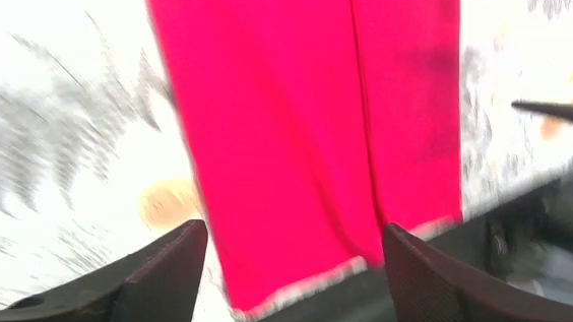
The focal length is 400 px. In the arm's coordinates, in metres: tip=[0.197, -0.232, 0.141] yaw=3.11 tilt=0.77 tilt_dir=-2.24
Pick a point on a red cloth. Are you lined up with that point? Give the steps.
Red cloth: pixel (310, 47)
Going straight down, the gripper lands at: (197, 164)
Error right in the picture ≈ 0.077 m
Error up in the picture ≈ 0.071 m
Picture right, in the arm's axes = (cos(yaw), sin(yaw)) = (cos(3.11), sin(3.11)) = (-1.000, 0.032)
Picture up, in the arm's axes = (-sin(yaw), cos(yaw)) = (-0.032, -1.000)
Move = error right × picture right + error up × picture up = 0.077 × (-1.000, 0.032) + 0.071 × (-0.032, -1.000) = (-0.079, -0.069) m
New position = tip + move = (0.197, -0.232) + (-0.079, -0.069) = (0.118, -0.301) m
Length of the move = √((-0.079)² + (-0.069)²) = 0.105 m
Lined up (within 0.02 m)? 0.105 ≥ 0.02, so no
